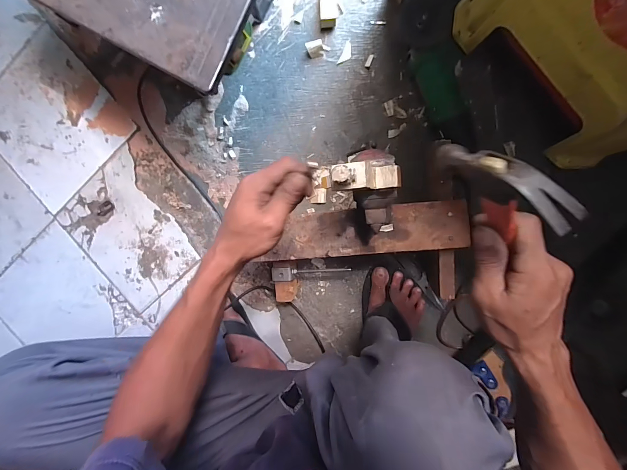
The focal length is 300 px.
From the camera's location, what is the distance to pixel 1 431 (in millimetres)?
282

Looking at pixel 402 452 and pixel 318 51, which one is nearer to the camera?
pixel 402 452

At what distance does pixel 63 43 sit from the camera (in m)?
0.64

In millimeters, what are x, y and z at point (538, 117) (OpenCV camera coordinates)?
(414, -216, 550)

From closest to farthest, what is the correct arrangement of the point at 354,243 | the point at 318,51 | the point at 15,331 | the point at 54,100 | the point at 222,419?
the point at 222,419
the point at 354,243
the point at 318,51
the point at 54,100
the point at 15,331

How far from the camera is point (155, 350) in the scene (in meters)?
0.30

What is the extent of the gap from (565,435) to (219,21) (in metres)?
0.57

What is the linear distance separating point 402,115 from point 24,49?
0.81 meters

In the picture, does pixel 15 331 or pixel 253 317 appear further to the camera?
pixel 15 331

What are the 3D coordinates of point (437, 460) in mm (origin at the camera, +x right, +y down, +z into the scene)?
(82, 148, 197)

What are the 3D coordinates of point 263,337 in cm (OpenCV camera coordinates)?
(-10.8, 22.4, 65.5)

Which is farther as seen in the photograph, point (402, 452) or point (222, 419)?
point (222, 419)

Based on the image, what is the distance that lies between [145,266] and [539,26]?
0.81 m

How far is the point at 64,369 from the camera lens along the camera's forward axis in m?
0.32

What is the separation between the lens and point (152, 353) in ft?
0.99

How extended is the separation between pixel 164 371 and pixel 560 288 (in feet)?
1.21

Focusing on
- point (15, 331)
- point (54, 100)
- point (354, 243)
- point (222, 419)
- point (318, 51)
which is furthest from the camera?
point (15, 331)

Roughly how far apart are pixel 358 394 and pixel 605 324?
2.018ft

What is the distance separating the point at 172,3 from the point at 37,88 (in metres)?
0.49

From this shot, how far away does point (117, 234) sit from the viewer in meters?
0.67

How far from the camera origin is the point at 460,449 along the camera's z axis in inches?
7.87

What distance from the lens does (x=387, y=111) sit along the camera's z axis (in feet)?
1.90

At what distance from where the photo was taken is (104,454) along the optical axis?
0.730 feet
